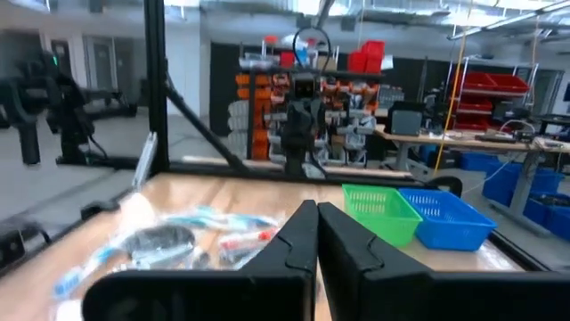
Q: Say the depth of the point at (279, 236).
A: ~7.4 cm
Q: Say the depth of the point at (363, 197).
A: ~60.0 cm
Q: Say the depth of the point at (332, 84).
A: ~227.2 cm
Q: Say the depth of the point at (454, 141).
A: ~217.7 cm
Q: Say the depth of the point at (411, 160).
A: ~418.1 cm
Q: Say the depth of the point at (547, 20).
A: ~423.1 cm
